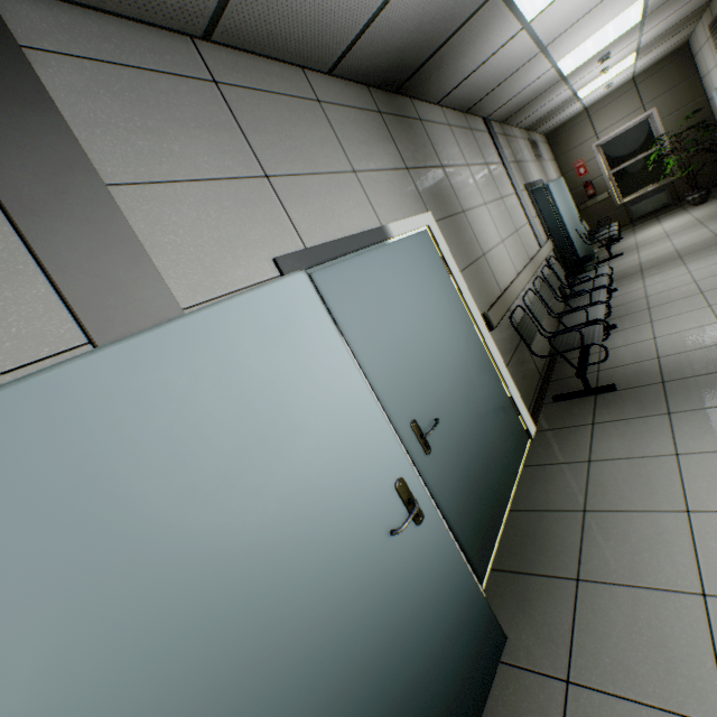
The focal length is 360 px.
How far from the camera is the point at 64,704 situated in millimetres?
767

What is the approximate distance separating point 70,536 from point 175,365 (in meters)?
0.48

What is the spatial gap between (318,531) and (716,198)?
36.7 ft

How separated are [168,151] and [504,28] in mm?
3373

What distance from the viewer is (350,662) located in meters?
1.21

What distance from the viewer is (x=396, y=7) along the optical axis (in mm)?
2211

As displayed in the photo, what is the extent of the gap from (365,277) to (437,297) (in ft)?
2.62

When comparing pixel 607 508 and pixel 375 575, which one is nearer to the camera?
pixel 375 575

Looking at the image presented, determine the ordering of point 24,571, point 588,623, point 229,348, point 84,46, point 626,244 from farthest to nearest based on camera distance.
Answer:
point 626,244 > point 588,623 > point 84,46 > point 229,348 > point 24,571

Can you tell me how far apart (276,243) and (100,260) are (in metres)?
0.77

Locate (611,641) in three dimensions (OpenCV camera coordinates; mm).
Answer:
(1114, 1248, 1581)

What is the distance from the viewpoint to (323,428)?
1.37 metres

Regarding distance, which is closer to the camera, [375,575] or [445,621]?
[375,575]

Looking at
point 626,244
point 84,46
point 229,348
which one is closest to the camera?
point 229,348

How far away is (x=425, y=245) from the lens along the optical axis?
2812mm

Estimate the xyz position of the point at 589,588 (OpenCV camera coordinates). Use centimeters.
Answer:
(118, 117, 183)

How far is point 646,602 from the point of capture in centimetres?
165

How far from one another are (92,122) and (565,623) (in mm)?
2915

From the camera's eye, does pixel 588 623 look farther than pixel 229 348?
Yes

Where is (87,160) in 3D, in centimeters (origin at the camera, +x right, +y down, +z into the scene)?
(-90, -66, 119)

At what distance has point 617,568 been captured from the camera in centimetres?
185

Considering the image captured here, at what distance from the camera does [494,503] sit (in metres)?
2.47

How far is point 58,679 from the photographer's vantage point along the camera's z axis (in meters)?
0.77
